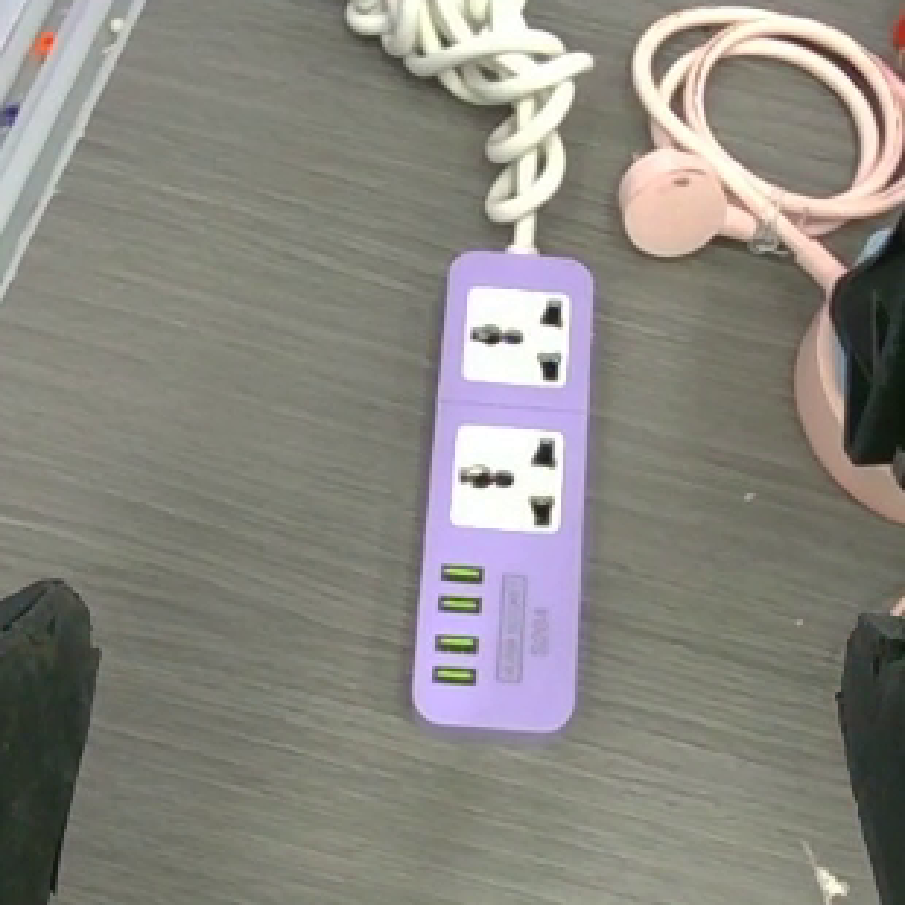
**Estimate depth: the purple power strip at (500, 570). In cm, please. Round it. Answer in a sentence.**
The distance from the camera to the purple power strip at (500, 570) is 39cm.

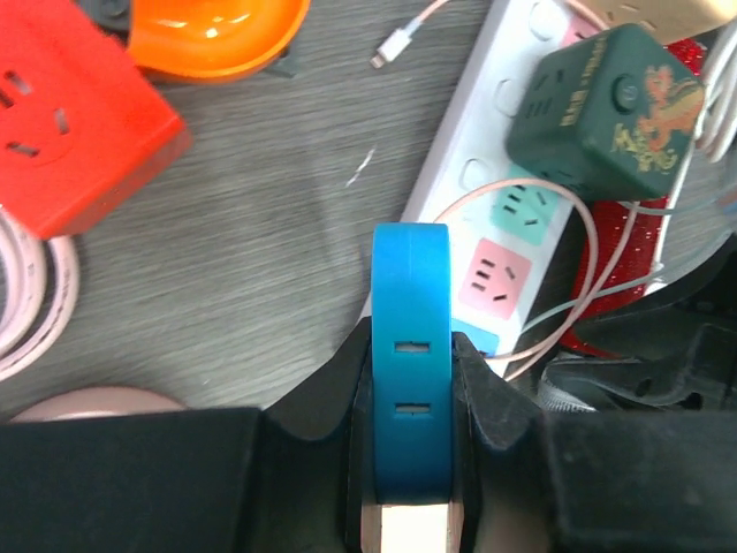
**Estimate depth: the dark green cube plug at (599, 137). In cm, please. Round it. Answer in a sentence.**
The distance from the camera to the dark green cube plug at (599, 137) is 19cm.

